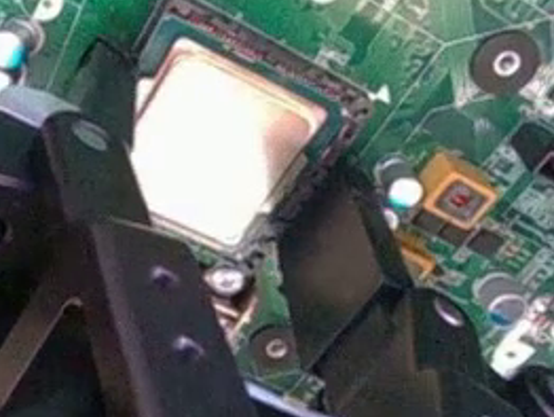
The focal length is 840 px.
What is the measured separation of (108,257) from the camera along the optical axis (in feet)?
0.277

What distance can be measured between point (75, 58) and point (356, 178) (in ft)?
0.179

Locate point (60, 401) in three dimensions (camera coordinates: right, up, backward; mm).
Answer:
(-19, -17, -73)

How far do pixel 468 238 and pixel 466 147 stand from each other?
21mm

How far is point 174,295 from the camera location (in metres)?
0.085

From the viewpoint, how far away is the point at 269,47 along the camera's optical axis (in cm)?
14.6

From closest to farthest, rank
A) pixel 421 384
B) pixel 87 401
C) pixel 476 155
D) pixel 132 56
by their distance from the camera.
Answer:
pixel 87 401 < pixel 421 384 < pixel 132 56 < pixel 476 155

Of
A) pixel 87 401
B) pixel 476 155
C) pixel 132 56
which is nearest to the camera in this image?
pixel 87 401

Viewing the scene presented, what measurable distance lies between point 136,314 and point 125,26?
0.077m

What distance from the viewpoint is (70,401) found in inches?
2.90

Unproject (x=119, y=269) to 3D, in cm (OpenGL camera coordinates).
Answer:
(-1.6, -0.6, -8.3)

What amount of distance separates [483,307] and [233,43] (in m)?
0.081

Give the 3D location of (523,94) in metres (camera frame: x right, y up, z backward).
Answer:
(0.044, 0.021, -0.159)

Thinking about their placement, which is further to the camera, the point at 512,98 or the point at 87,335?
the point at 512,98

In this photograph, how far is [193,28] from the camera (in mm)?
140

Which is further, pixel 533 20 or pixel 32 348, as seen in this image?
pixel 533 20

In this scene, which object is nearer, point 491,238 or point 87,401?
point 87,401

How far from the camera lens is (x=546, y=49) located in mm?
155

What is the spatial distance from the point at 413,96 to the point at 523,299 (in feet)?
0.170

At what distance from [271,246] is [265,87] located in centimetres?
3.6

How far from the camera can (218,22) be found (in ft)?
0.466

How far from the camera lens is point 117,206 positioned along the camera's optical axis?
9.7cm

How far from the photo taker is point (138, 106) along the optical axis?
14.4cm
